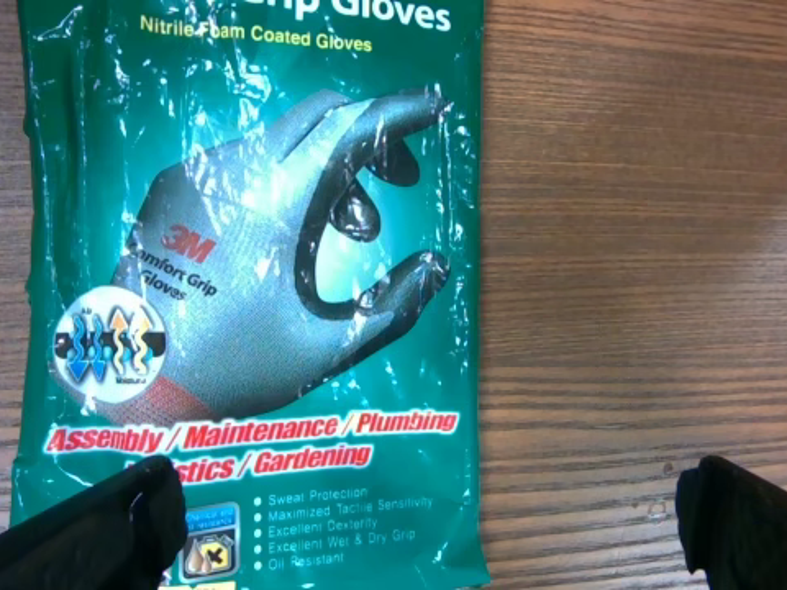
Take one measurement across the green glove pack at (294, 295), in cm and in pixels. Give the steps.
True size ≈ 12.9 cm
Opposite edges: (30, 295), (477, 295)
Size in pixels = 477 - 30 = 447 px
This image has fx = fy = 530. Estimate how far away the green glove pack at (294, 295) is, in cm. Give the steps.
Distance = focal length × true size / size in pixels = 530 × 12.9 / 447 = 15.3 cm
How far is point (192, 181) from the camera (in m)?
0.15
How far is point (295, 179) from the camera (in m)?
0.16
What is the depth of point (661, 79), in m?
0.20
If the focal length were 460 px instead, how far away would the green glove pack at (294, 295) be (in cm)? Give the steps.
Distance = focal length × true size / size in pixels = 460 × 12.9 / 447 = 13.3 cm
